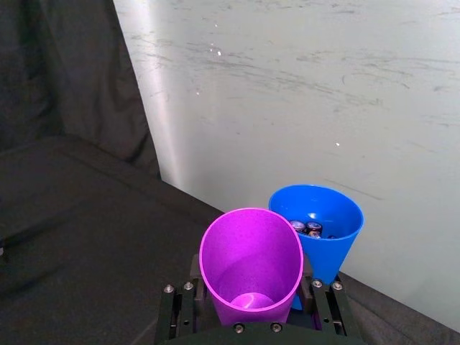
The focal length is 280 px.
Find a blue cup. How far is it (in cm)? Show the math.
Position in the image: (304, 203)
Edges: (299, 185), (345, 256)
Size in the image = sqrt((345 - 299)^2 + (256 - 185)^2) = 85 px
True size ≈ 6.2 cm
Depth = focal length * true size / size in the image = 280 * 6.2 / 85 = 20.4 cm
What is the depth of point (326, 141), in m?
0.590
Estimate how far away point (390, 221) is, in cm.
57.4
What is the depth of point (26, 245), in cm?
40.4
